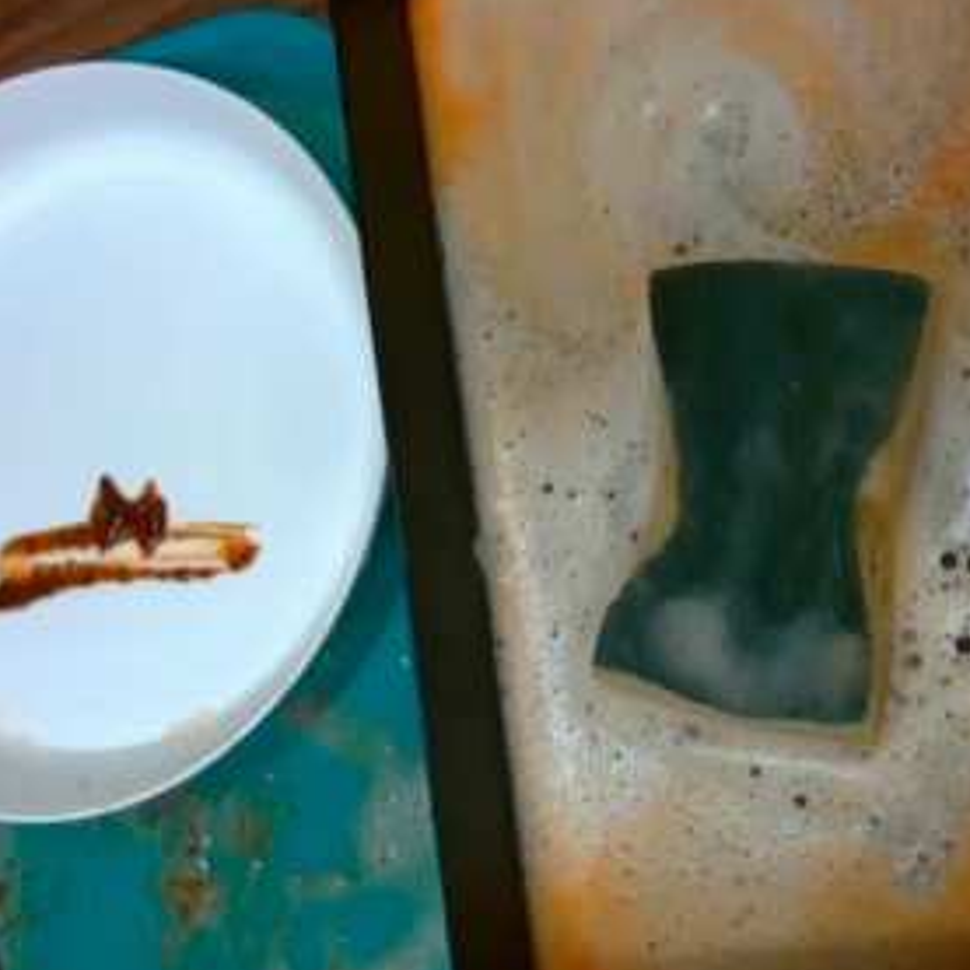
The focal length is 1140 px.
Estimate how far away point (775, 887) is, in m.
0.230
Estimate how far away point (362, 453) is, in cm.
27.0
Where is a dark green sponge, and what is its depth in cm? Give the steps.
Position in the image: (737, 625)
Edge pixels: (730, 711), (790, 263)
Apparent size = √((790 - 730)² + (711 - 263)²) = 452 px
Physical size ≈ 8.6 cm
Depth = focal length · physical size / apparent size = 1140 · 8.6 / 452 = 21.7 cm
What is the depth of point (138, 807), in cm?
28.4
